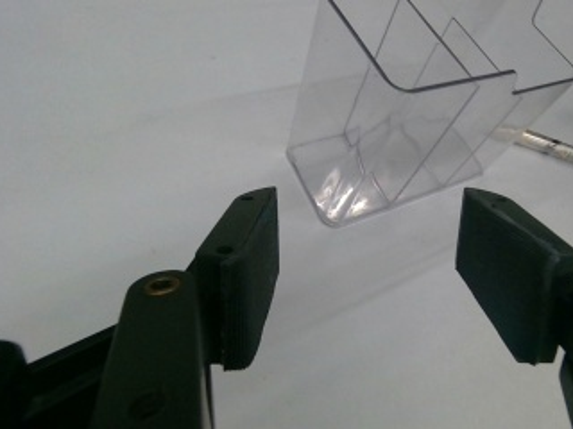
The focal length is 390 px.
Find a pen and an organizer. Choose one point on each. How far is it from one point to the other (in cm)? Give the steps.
Pen: pixel (532, 140), depth ~ 29.3 cm
Organizer: pixel (376, 149), depth ~ 15.6 cm
Offset in the image plane ~ 13.3 cm
Depth offset = 29.3 - 15.6 = 13.7 cm
Straight-line distance = sqrt(offset in the image plane**2 + depth offset**2) = sqrt(13.3**2 + 13.7**2) = 19.1 cm
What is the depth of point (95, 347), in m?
0.07
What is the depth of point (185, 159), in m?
0.21
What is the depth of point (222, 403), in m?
0.16
